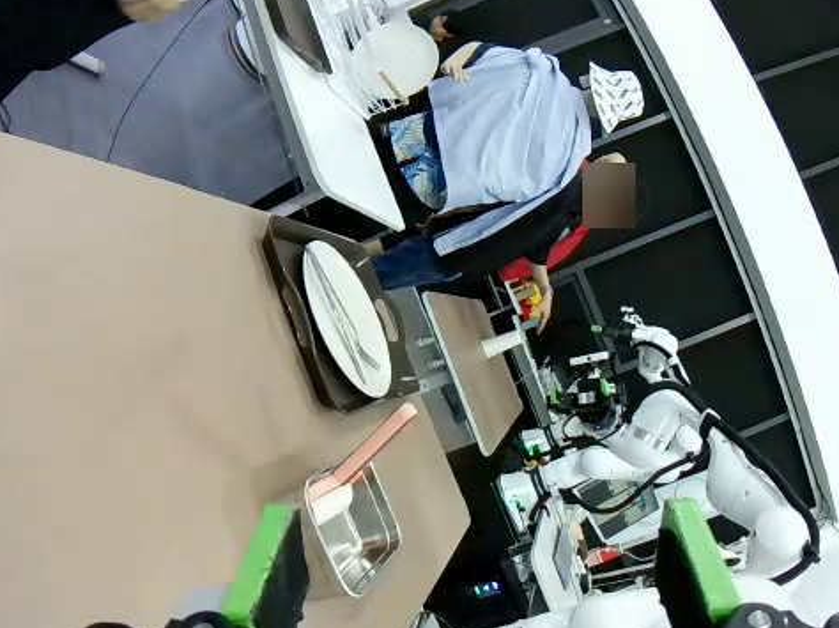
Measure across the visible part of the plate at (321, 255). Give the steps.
Real span ≈ 24.9 cm
Edge pixels: (310, 245), (384, 394)
Span in the image = √((384 − 310)² + (394 − 245)²) = 166 px
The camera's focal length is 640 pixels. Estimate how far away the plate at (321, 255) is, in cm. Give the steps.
Distance = focal length × real span / span in the image = 640 × 24.9 / 166 = 96.0 cm
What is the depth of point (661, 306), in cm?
430.7
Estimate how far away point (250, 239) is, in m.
0.776
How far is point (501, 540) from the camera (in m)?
2.091
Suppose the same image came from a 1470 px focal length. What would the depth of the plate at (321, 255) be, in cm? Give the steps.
Distance = focal length × real span / span in the image = 1470 × 24.9 / 166 = 220.5 cm
